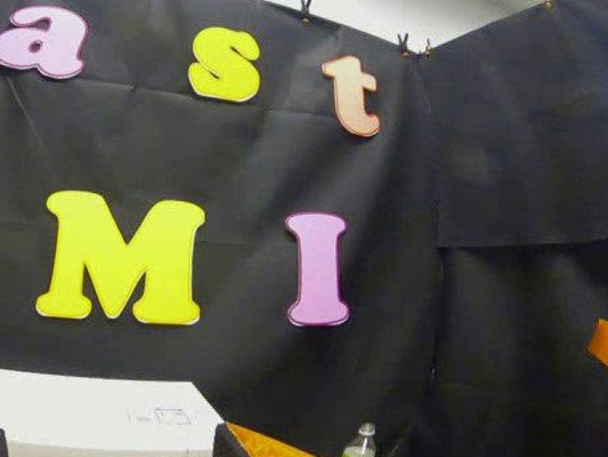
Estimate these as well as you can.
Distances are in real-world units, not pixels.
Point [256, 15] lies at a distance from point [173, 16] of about 0.249 m.
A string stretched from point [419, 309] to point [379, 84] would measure 0.738 m.
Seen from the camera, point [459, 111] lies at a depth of 1.212 m.
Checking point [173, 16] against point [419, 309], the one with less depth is point [173, 16].
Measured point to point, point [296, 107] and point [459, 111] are 0.532 m apart.
